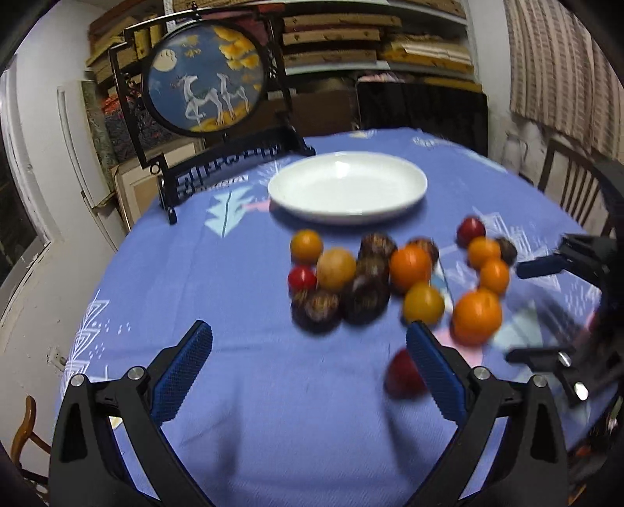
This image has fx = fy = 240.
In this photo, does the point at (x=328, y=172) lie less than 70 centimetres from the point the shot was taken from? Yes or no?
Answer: Yes
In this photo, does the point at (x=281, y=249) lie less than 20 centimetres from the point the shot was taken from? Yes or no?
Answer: No
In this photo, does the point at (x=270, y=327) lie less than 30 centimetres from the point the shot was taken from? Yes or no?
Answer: Yes
